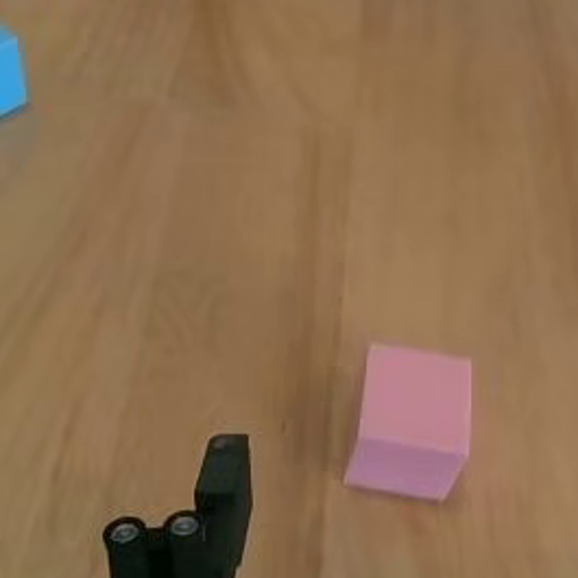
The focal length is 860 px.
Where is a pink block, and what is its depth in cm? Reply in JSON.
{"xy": [417, 395], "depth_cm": 23.6}
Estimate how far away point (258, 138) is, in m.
0.336
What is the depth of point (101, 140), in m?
0.320
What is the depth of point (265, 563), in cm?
22.9
